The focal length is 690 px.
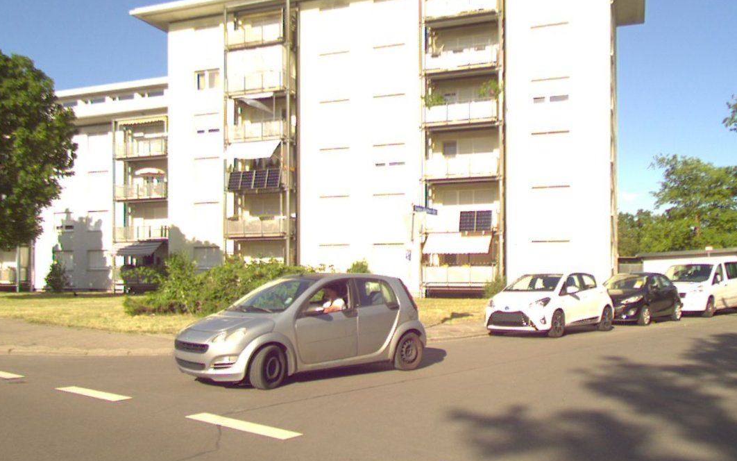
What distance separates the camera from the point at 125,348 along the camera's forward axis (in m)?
12.9

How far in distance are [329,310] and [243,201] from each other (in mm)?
34747

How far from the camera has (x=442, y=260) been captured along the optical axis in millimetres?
38469

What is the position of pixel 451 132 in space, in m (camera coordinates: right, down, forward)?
(4.57, -5.24, 38.42)

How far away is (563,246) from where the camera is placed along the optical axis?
35832 millimetres

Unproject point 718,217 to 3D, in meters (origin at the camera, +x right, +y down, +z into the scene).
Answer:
(31.73, -1.12, 63.14)

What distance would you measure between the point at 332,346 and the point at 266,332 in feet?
3.67

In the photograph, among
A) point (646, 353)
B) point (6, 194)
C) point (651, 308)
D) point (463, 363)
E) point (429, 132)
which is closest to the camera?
point (463, 363)

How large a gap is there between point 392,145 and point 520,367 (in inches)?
1180

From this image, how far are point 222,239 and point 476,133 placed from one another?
55.4 ft

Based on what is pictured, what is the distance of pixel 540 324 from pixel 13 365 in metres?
10.1

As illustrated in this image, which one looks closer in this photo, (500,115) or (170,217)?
(500,115)

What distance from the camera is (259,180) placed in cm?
4014

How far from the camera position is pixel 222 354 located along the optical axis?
8495 mm

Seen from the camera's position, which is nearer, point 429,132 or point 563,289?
point 563,289

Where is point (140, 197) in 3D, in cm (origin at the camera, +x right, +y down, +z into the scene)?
(-1523, -215, 4628)

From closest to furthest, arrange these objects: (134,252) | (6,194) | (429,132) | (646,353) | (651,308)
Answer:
1. (646,353)
2. (651,308)
3. (6,194)
4. (429,132)
5. (134,252)

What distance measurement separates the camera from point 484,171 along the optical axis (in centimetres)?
3769

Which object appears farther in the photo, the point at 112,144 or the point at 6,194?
the point at 112,144

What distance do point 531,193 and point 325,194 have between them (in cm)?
1187

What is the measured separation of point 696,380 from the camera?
943cm

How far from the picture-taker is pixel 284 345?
894cm

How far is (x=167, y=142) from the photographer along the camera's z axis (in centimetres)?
4529
